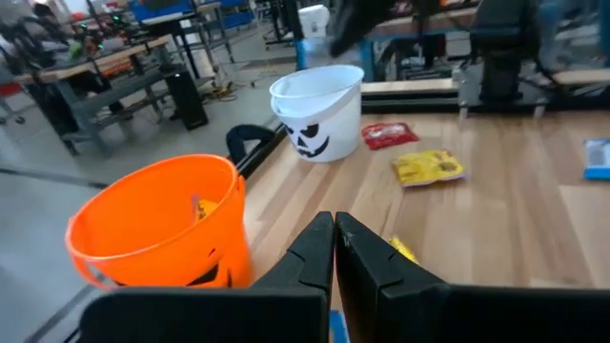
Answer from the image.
From the camera's view, relative to the orange bucket near x=155, y=232, the red packet near x=384, y=134 is on the right.
Left/right direction to push the orange bucket near x=155, y=232 to the white bucket near x=331, y=118: right.
Sliding the orange bucket near x=155, y=232 over to the white bucket near x=331, y=118 would move it in the image in this vertical direction: up.
Vertical direction of the red packet near x=384, y=134 from the orange bucket near x=155, y=232 in the frame: up
From the yellow packet near x=426, y=167, the spot where the white bucket near x=331, y=118 is lies, in the camera's frame, 126 mm to the left, 70 mm up and 25 mm forward.
Camera depth of the orange bucket near x=155, y=232 relative to the red packet near x=384, y=134: closer.
